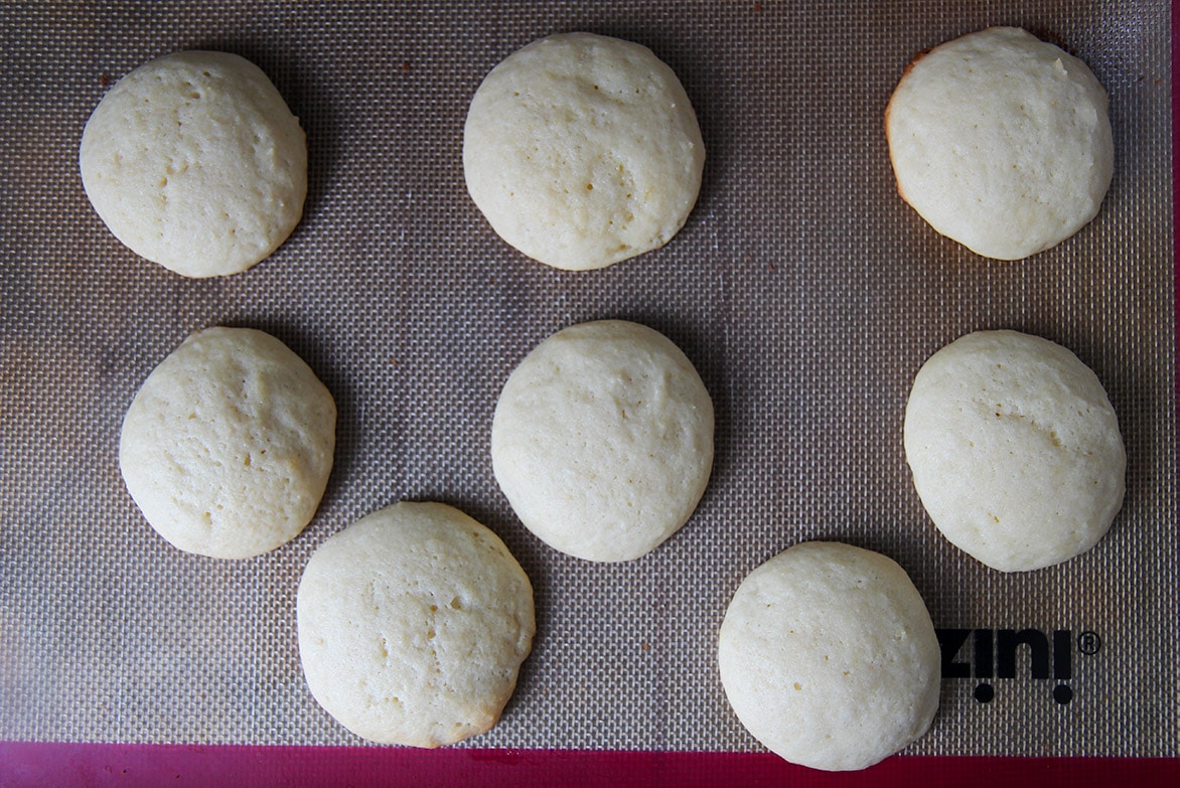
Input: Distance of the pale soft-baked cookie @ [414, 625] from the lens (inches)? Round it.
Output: 11
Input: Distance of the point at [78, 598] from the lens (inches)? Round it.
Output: 12
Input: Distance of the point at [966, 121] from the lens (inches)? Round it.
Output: 11
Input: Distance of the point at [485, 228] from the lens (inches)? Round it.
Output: 12
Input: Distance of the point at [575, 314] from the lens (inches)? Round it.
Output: 12
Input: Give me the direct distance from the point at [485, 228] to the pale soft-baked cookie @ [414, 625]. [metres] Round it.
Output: 0.12
